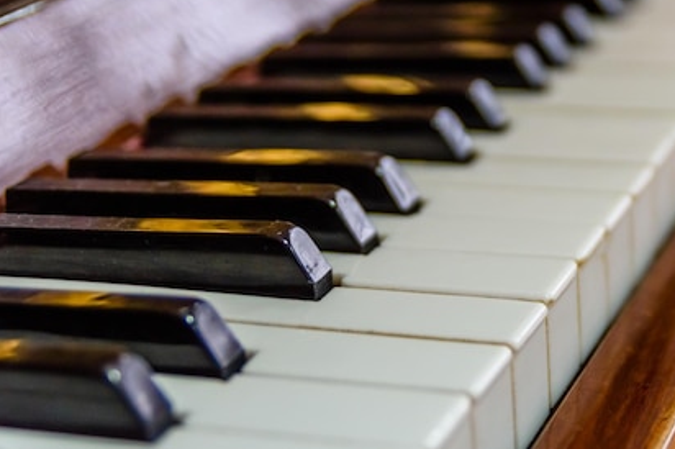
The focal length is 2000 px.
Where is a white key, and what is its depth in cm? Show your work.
Location: (543, 226)
Edges: (376, 217), (631, 259)
Size in the image = √((631 − 376)² + (259 − 217)²) = 258 px
Physical size ≈ 6.1 cm
Distance from the camera = focal length × physical size / size in the image = 2000 × 6.1 / 258 = 47.3 cm
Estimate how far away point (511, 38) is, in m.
0.60
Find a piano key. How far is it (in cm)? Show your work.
Location: (207, 202)
Edges: (7, 189), (367, 218)
Size in the image = √((367 − 7)² + (218 − 189)²) = 361 px
Physical size ≈ 8.1 cm
Distance from the camera = focal length × physical size / size in the image = 2000 × 8.1 / 361 = 44.9 cm
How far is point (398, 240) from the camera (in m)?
0.46
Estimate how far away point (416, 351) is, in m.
0.40
